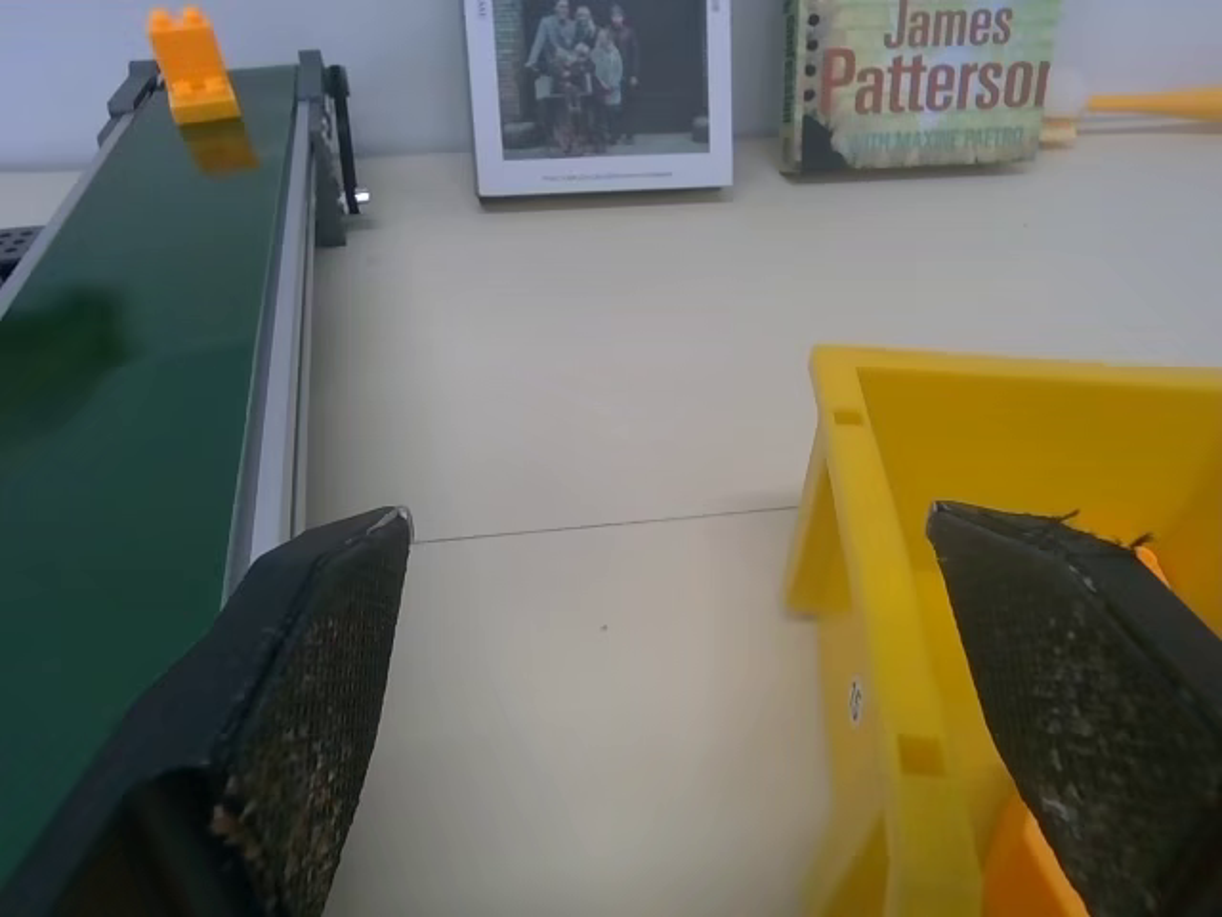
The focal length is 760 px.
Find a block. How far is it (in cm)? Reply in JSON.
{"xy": [184, 42], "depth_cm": 40.2}
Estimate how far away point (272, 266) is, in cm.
27.3
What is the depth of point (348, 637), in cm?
7.8
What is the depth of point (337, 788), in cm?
7.3
